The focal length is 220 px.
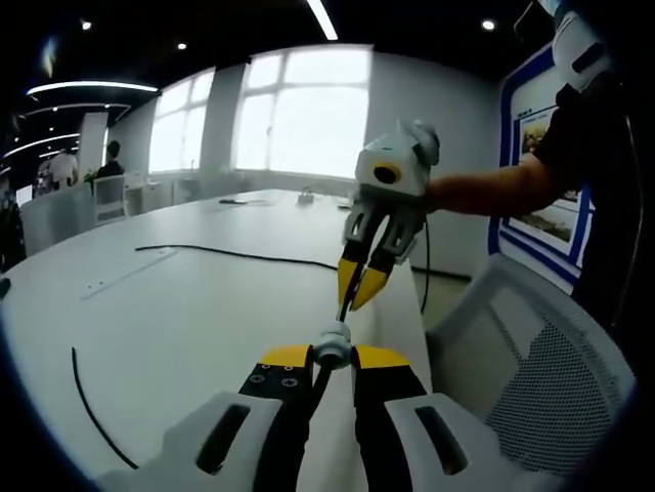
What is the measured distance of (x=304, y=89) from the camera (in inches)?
84.15

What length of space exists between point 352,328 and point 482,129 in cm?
263.0

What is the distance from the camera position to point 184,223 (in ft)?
2.238

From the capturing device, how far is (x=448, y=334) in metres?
0.272

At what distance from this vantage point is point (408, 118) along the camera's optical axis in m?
1.961

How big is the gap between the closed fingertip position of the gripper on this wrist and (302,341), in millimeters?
168

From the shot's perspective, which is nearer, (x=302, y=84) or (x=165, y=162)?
(x=302, y=84)

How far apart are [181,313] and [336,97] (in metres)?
2.616

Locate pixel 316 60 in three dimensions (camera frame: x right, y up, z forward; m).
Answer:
(-0.189, 2.354, 1.979)

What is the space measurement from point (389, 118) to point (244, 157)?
191.2 centimetres

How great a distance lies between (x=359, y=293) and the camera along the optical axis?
20.6cm

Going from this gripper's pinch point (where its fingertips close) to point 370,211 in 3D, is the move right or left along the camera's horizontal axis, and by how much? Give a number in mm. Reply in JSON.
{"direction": "right", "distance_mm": 40}

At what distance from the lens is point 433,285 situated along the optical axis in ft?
7.302

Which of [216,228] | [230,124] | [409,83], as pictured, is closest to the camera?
[216,228]

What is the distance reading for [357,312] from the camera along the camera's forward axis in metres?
0.343

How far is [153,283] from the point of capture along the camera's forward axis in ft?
1.018

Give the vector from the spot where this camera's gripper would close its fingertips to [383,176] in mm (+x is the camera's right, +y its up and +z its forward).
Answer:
(47, 128, 86)

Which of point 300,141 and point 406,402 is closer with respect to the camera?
point 406,402

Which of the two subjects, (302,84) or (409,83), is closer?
(409,83)

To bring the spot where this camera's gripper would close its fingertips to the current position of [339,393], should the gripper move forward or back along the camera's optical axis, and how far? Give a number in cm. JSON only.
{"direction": "forward", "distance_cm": 7.8}

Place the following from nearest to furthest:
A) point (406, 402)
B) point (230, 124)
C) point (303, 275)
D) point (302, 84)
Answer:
1. point (406, 402)
2. point (303, 275)
3. point (302, 84)
4. point (230, 124)

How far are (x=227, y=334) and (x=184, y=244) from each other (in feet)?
1.282

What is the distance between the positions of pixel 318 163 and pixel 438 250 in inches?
68.10

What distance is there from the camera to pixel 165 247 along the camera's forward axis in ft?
1.525

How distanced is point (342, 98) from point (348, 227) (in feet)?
8.229

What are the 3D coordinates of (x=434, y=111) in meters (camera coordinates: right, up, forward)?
(1.129, 1.503, 1.848)

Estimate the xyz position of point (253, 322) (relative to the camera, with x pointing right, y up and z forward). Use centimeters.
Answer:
(-11.3, -10.7, 28.5)
